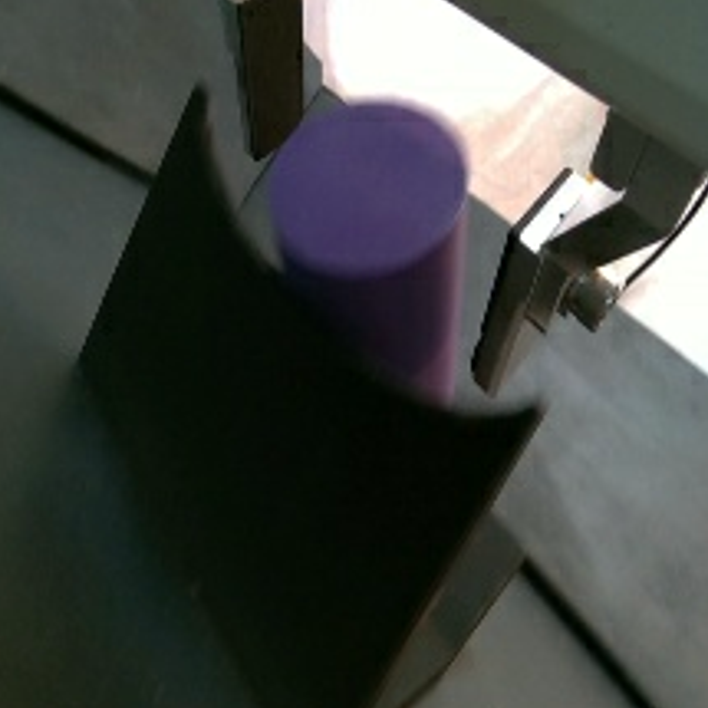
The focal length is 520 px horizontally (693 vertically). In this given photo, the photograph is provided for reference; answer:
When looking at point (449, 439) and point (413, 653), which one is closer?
point (449, 439)

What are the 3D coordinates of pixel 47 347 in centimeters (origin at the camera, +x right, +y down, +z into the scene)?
(-9.4, -0.2, 15.4)

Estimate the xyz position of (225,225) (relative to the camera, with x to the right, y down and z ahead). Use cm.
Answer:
(-3.4, -2.6, 13.5)

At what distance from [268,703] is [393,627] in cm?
3.3

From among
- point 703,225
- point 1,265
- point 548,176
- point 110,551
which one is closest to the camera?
point 110,551

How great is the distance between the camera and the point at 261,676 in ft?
0.38

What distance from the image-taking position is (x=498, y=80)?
1.912 ft

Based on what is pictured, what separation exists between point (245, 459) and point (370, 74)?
24.18 inches

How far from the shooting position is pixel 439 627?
17.2 centimetres

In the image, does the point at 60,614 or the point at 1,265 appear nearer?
the point at 60,614

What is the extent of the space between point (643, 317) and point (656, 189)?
461 millimetres

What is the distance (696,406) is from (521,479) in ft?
0.47

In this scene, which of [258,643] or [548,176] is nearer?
[258,643]

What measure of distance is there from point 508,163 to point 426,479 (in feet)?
1.71

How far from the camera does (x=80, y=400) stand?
14.7 centimetres

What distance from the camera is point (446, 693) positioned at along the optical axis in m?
0.16

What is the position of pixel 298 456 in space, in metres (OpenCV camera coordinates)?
(-0.013, 0.017, 0.116)

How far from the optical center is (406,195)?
120mm

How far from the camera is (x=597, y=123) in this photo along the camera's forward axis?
1.747 feet

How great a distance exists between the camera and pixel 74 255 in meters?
0.21

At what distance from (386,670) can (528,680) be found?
0.13 metres

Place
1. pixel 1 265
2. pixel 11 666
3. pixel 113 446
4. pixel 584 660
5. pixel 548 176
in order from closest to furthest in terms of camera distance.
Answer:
1. pixel 11 666
2. pixel 113 446
3. pixel 1 265
4. pixel 584 660
5. pixel 548 176

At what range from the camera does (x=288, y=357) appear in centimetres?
12.0
